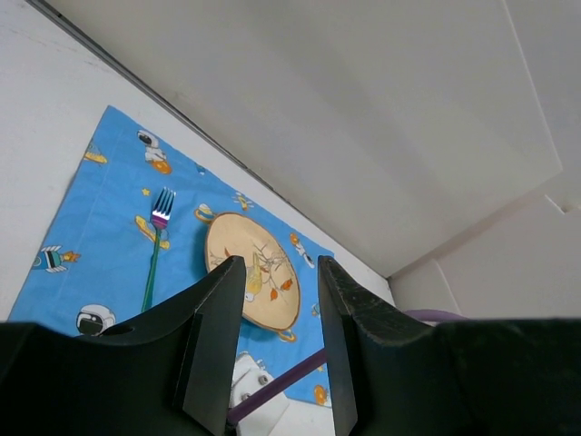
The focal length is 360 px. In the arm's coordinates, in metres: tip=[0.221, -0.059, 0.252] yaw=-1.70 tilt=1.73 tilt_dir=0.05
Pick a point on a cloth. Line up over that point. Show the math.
Cloth: pixel (87, 277)
Spot straight below the gripper: (34, 432)
Error right in the picture ≈ -0.026 m (measured parallel to the ground, though from here the point appears right of the landing spot)
Error up in the picture ≈ 0.135 m
Picture right, in the arm's axes = (cos(yaw), sin(yaw)) = (cos(-1.70), sin(-1.70)) = (-0.129, -0.992)
Picture up, in the arm's axes = (-sin(yaw), cos(yaw)) = (0.992, -0.129)
Move = error right * picture right + error up * picture up = -0.026 * (-0.129, -0.992) + 0.135 * (0.992, -0.129) = (0.137, 0.008) m
Goal = tip + move = (0.221, -0.059) + (0.137, 0.008) = (0.358, -0.051) m
Distance to move = sqrt(0.137^2 + 0.008^2) = 0.137 m
Already lined up (within 0.02 m)? 0.137 >= 0.02, so no
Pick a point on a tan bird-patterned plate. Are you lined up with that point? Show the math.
Tan bird-patterned plate: pixel (273, 291)
Spot straight below the gripper: (34, 432)
Error right in the picture ≈ 0.222 m
Error up in the picture ≈ 0.277 m
Picture right, in the arm's axes = (cos(yaw), sin(yaw)) = (cos(-1.70), sin(-1.70)) = (-0.129, -0.992)
Picture up, in the arm's axes = (-sin(yaw), cos(yaw)) = (0.992, -0.129)
Move = error right * picture right + error up * picture up = 0.222 * (-0.129, -0.992) + 0.277 * (0.992, -0.129) = (0.246, -0.256) m
Goal = tip + move = (0.221, -0.059) + (0.246, -0.256) = (0.467, -0.315) m
Distance to move = sqrt(0.246^2 + (-0.256)^2) = 0.355 m
Lined up (within 0.02 m)? 0.355 >= 0.02, so no
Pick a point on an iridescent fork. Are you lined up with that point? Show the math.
Iridescent fork: pixel (162, 208)
Spot straight below the gripper: (34, 432)
Error right in the picture ≈ 0.007 m
Error up in the picture ≈ 0.281 m
Picture right, in the arm's axes = (cos(yaw), sin(yaw)) = (cos(-1.70), sin(-1.70)) = (-0.129, -0.992)
Picture up, in the arm's axes = (-sin(yaw), cos(yaw)) = (0.992, -0.129)
Move = error right * picture right + error up * picture up = 0.007 * (-0.129, -0.992) + 0.281 * (0.992, -0.129) = (0.278, -0.043) m
Goal = tip + move = (0.221, -0.059) + (0.278, -0.043) = (0.499, -0.102) m
Distance to move = sqrt(0.278^2 + (-0.043)^2) = 0.281 m
Lined up (within 0.02 m)? 0.281 >= 0.02, so no
